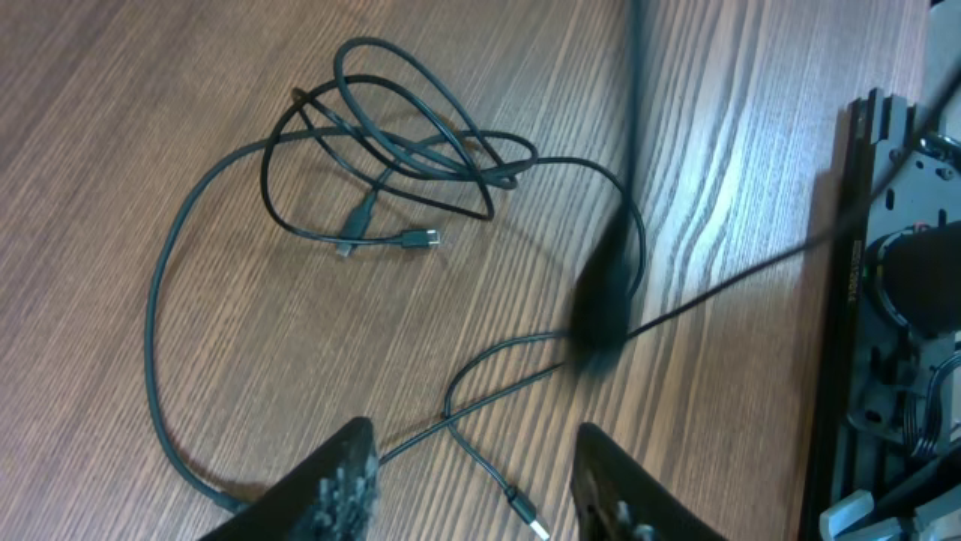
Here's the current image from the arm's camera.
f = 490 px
What's the image-vertical offset of the small plug @ column 521, row 505 from the gripper's line in the wrist camera in inches?
down by 6.3 in
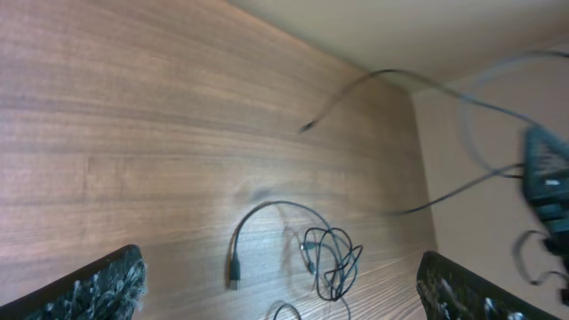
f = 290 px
What's the image-vertical offset of the small plug @ column 234, row 265 from the gripper's line in the wrist camera in inches?
down by 9.3 in
